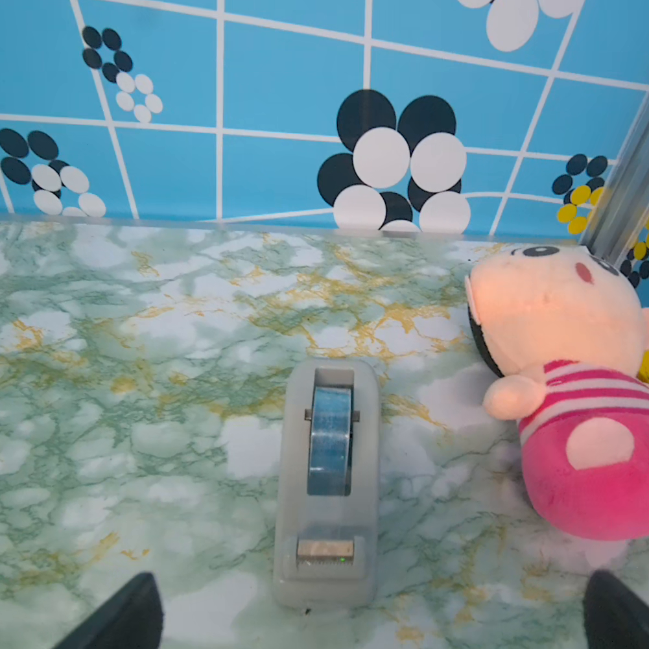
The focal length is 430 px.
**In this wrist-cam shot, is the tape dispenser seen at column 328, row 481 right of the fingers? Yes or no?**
No.

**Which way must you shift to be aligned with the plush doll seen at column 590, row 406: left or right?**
Right.

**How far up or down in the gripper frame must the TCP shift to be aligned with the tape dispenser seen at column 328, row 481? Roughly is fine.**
7 centimetres down.

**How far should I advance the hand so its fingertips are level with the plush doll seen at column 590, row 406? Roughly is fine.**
13 centimetres.

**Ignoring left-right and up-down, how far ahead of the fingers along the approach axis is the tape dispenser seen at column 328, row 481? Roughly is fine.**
11 centimetres.

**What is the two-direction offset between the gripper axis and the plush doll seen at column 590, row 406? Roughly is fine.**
11 centimetres right and 4 centimetres down.

